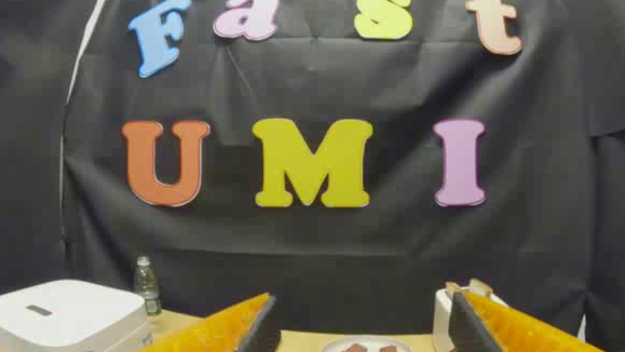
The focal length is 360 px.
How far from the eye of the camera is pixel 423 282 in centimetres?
100.3

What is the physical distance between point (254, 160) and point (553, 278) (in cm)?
108.0

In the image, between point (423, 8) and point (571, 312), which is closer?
point (571, 312)

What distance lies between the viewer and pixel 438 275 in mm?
996

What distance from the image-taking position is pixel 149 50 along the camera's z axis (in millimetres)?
1111

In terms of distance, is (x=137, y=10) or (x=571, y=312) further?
(x=137, y=10)

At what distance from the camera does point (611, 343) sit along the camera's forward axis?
0.67 m

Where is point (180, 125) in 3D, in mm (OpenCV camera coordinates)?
(-438, -182, 1078)

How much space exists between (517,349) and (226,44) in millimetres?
1225

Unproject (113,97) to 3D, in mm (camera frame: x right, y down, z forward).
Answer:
(-740, -312, 1097)

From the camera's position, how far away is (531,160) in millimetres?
970

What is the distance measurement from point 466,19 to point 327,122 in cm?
68.4

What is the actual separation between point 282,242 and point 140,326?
0.58 metres

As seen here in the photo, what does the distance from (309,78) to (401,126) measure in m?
0.34

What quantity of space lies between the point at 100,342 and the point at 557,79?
151.8 cm

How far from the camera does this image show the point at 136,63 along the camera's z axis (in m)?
1.11

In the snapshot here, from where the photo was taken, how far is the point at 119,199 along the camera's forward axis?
3.479 ft

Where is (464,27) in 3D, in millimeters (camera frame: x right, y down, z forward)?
(533, -607, 1052)

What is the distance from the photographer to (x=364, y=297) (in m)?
1.03

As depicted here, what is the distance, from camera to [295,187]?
1.07 meters
